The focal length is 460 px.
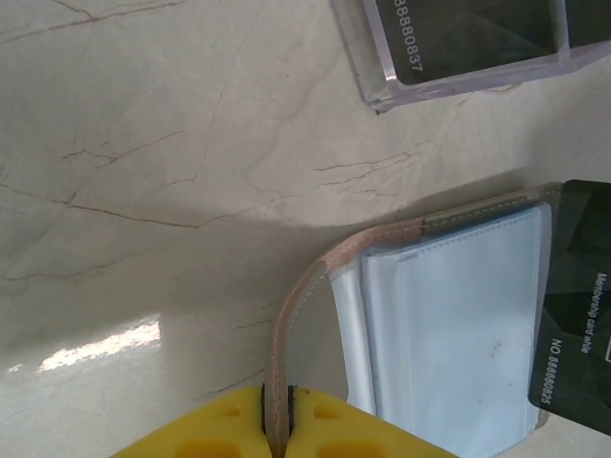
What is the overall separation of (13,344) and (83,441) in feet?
0.109

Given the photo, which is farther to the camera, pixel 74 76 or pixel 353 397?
pixel 353 397

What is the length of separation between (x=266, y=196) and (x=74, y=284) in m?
0.052

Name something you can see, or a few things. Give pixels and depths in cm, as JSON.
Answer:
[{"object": "card holder", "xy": [458, 336], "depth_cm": 14.8}]

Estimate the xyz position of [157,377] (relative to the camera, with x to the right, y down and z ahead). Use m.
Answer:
(-0.040, 0.040, 0.119)

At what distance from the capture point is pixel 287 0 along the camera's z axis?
0.367ft

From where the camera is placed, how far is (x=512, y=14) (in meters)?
0.097

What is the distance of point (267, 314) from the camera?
0.130 meters

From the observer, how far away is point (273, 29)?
112 millimetres

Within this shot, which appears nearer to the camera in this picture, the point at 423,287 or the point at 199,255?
the point at 199,255

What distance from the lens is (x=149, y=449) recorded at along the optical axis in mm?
64

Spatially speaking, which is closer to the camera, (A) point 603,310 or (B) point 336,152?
(B) point 336,152

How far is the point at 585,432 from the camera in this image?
0.230 meters

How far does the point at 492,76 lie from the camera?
106 mm

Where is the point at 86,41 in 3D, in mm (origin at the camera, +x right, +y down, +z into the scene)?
(-46, -40, 94)

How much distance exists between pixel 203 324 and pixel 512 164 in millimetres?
115

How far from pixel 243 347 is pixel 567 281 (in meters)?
0.108

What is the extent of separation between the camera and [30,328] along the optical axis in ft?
0.335
